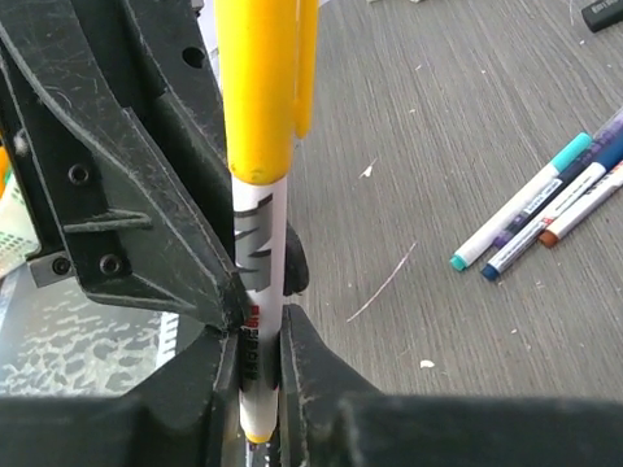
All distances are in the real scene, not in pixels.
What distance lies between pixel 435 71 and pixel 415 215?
159mm

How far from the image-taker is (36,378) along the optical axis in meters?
0.572

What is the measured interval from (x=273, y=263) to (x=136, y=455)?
0.203 ft

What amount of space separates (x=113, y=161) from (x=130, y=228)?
2.3 centimetres

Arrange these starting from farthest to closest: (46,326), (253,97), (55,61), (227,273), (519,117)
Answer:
(46,326)
(519,117)
(55,61)
(227,273)
(253,97)

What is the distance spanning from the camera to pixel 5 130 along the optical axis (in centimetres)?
15.5

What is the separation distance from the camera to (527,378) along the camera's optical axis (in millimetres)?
300

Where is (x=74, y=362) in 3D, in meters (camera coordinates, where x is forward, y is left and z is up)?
(0.546, 0.266, -0.145)

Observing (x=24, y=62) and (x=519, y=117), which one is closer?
(x=24, y=62)

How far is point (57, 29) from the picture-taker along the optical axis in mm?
134

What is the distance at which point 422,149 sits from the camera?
17.33 inches

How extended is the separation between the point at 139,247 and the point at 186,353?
0.164ft

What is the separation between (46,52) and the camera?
130 millimetres

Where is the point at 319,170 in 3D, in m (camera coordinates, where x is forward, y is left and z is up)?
(0.499, -0.007, 0.061)

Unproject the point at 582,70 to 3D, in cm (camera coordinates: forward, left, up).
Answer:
(39.6, -19.9, 12.0)

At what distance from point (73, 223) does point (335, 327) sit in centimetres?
26.8

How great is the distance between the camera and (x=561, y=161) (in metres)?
0.353

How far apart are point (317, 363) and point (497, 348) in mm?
255

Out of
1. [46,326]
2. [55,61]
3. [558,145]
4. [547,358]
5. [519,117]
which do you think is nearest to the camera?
[55,61]

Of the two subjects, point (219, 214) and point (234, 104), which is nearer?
point (234, 104)

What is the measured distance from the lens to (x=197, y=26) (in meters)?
0.157

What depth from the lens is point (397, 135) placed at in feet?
1.526

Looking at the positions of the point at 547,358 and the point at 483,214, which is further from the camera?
the point at 483,214
